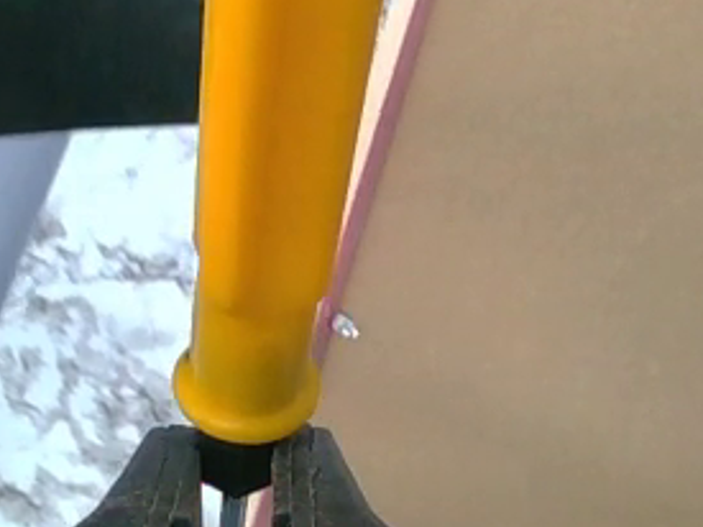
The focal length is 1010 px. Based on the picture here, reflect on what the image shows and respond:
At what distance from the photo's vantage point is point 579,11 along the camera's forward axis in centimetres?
43.3

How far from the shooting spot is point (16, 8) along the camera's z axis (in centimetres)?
17.7

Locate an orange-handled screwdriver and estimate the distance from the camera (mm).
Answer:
(282, 88), 95 mm

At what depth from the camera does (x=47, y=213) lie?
67.2 centimetres

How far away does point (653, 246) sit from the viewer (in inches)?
14.78

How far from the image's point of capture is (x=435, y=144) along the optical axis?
1.505 feet

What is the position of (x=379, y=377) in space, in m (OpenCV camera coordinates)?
(0.012, 0.050, 0.435)

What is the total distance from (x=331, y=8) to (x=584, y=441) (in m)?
0.30

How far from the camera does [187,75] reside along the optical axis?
16.9 centimetres

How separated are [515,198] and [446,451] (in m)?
0.11

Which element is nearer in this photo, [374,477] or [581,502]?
[581,502]

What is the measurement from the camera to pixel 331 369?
17.88 inches

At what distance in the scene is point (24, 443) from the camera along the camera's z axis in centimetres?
60.4

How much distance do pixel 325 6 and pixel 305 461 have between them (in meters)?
0.06

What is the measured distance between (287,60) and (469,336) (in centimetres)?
32.8

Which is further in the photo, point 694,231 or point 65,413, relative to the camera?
point 65,413

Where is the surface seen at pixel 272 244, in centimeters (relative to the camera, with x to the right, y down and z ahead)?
(-0.9, -0.2, 10.7)

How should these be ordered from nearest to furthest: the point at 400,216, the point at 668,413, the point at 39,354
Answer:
the point at 668,413, the point at 400,216, the point at 39,354
